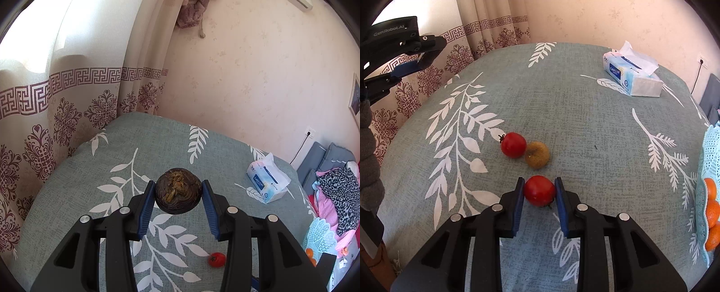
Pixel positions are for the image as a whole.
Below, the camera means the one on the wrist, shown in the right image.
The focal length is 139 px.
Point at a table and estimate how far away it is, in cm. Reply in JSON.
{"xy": [585, 126], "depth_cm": 17.2}
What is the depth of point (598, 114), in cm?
18.1
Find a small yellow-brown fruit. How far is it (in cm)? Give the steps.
Position in the image: (537, 155)
Endpoints: (534, 169), (541, 141)
Apparent span = √((541 - 534)² + (169 - 141)²) = 29 px
Physical span ≈ 2.8 cm
Depth = focal length × physical span / apparent span = 139 × 2.8 / 29 = 13.4 cm
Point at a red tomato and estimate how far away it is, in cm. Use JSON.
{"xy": [539, 191], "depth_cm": 10.6}
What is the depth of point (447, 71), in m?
0.386
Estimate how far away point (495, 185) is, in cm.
14.0
